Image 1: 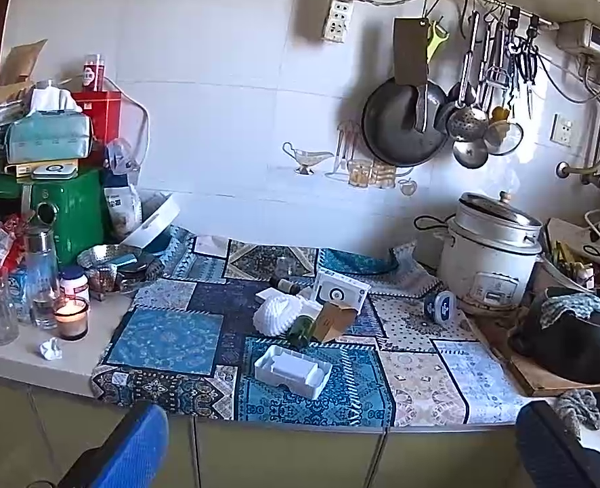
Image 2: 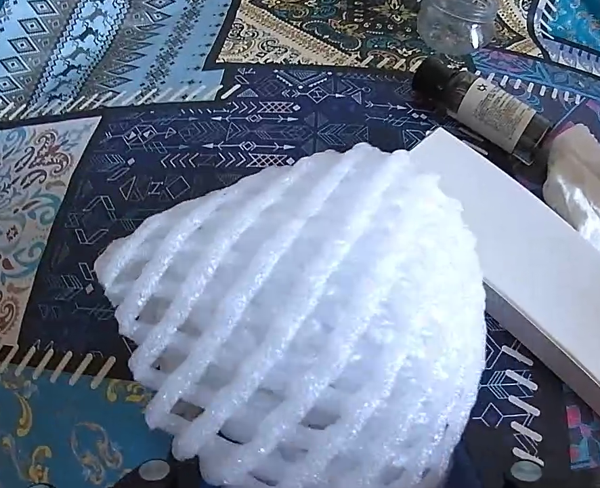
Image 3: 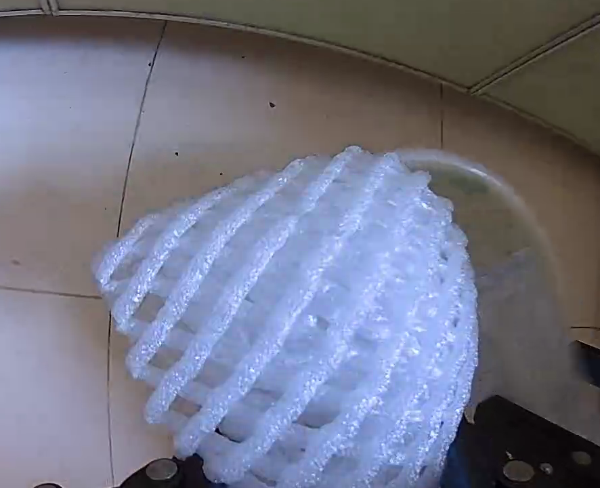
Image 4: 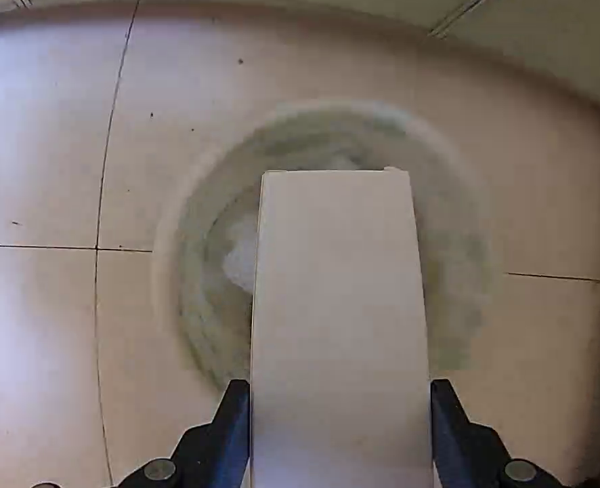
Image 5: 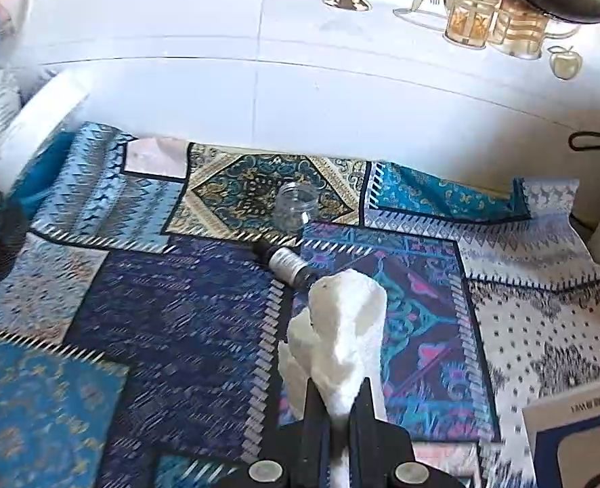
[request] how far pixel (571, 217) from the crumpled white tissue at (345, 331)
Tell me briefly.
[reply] Estimated: 58.5 cm.
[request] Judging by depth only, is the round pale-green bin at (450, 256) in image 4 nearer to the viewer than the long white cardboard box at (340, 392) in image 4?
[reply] no
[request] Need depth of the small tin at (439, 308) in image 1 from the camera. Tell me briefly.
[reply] 90.2 cm from the camera.
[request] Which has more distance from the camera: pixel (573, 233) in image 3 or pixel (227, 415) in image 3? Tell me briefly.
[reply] Pixel (573, 233) in image 3 is deeper.
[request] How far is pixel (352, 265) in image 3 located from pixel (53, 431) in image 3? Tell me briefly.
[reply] Roughly 28.3 cm.
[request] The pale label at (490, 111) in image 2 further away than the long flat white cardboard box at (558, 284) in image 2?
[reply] yes
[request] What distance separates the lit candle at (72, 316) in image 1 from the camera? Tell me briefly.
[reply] It's 67.2 cm away.
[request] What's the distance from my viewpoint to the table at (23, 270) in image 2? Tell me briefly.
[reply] Looks like 16.0 cm.
